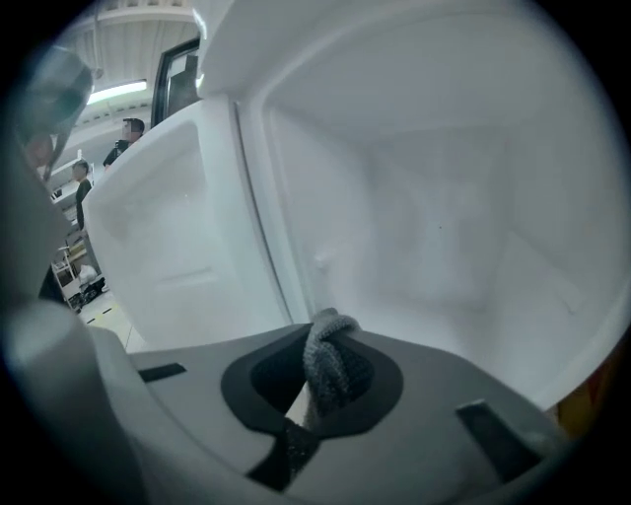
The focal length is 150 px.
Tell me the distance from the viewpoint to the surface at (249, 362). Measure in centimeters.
~5.2cm
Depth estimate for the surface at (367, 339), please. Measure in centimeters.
~7.3cm
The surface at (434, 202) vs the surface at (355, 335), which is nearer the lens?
the surface at (355, 335)
